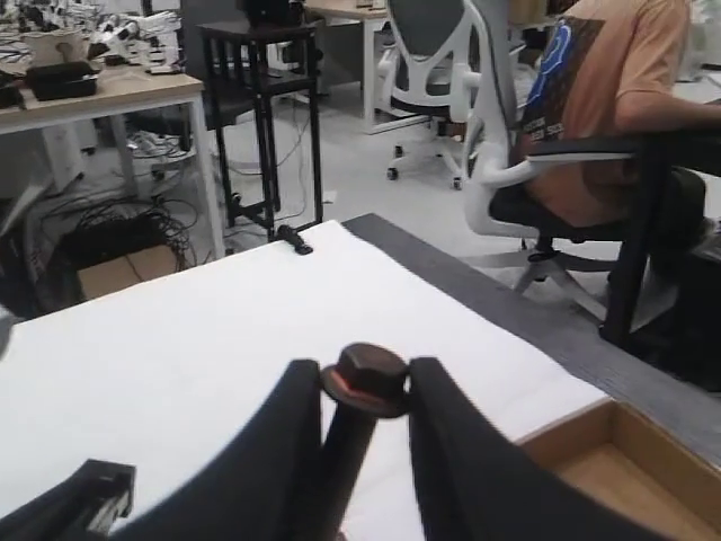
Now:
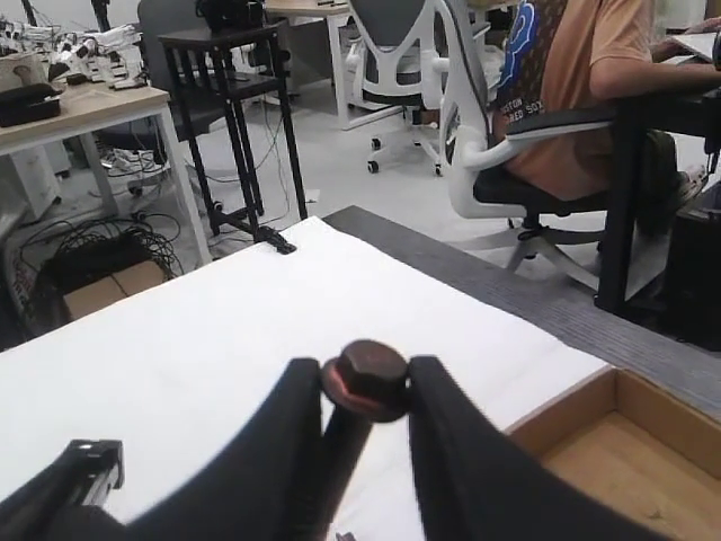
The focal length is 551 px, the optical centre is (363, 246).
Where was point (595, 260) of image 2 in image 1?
[604, 290]
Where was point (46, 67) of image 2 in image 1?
[87, 45]
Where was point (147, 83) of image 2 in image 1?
[182, 71]
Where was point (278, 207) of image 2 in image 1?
[295, 205]
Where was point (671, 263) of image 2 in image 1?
[680, 300]
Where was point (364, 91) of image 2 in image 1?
[392, 98]
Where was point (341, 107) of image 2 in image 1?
[368, 111]
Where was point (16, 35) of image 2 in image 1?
[60, 11]
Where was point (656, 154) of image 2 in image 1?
[677, 191]
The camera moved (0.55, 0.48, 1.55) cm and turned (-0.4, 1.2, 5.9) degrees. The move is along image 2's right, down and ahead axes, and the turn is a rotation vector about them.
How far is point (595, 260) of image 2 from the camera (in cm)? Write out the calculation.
In image 1: (604, 290)
Lens distortion: small
Corrected for the turn = (604, 290) rotated by (0.4, -1.2, -5.9) degrees = (593, 262)
Shift in x = 593 − 595 = -2 px, too small to triangulate
Estimated depth ≈ 177.4 cm
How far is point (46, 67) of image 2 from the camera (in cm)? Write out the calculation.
In image 1: (87, 45)
Lens distortion: small
Corrected for the turn = (87, 45) rotated by (0.4, -1.2, -5.9) degrees = (52, 69)
Shift in x = 52 − 46 = 6 px, too small to triangulate
Estimated depth ≈ 181.8 cm
